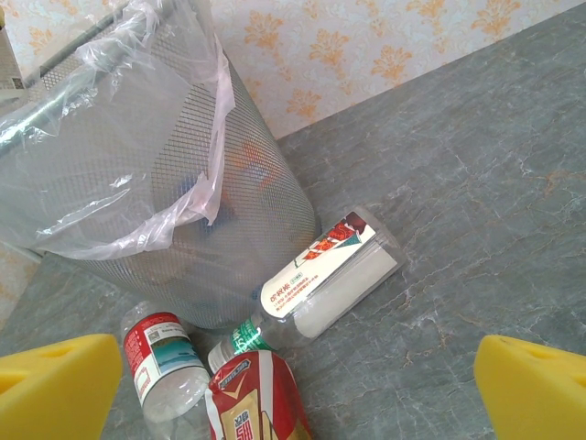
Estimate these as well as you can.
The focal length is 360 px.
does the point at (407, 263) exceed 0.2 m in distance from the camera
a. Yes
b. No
a. Yes
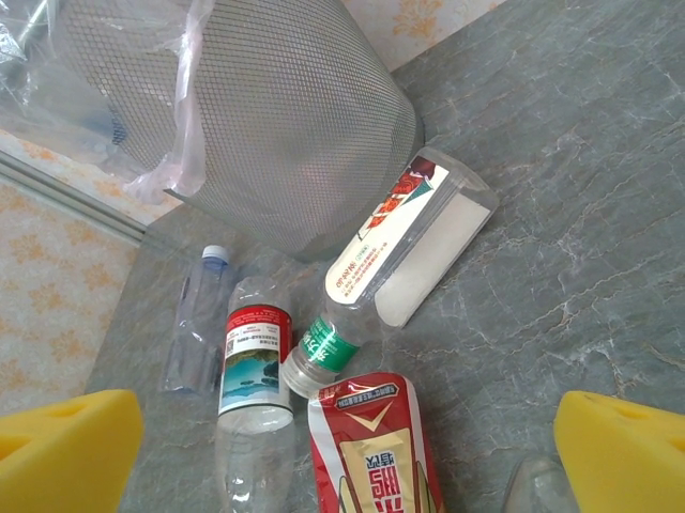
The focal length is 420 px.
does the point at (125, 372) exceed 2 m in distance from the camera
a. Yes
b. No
b. No
